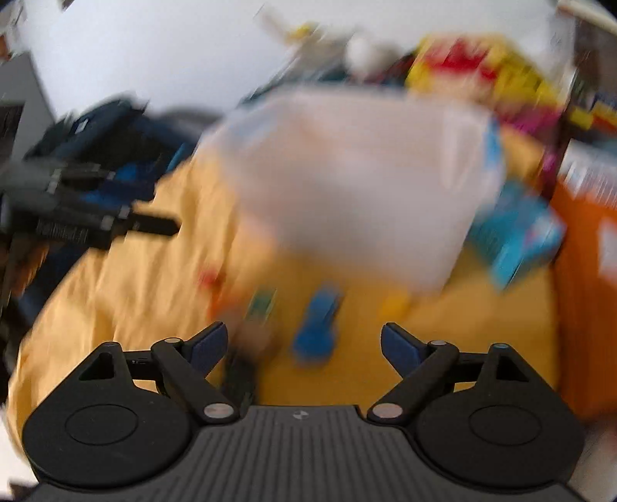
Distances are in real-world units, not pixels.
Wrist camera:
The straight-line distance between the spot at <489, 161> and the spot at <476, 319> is 14.5 cm.
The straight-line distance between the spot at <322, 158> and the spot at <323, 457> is 38.6 cm.
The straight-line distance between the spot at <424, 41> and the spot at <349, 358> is 49.6 cm.
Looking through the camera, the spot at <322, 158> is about 38.6 cm away.
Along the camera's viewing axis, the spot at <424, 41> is 35.0 cm out.
